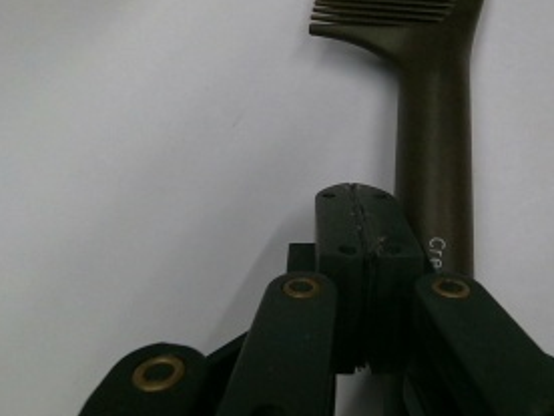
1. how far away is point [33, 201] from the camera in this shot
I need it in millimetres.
123 mm
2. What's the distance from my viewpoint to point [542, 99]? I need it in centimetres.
12.0 cm
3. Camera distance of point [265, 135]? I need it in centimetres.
12.3 cm
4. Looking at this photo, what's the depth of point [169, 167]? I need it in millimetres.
123 mm
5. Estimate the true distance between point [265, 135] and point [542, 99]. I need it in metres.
0.081 m
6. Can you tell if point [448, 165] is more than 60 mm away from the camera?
Yes
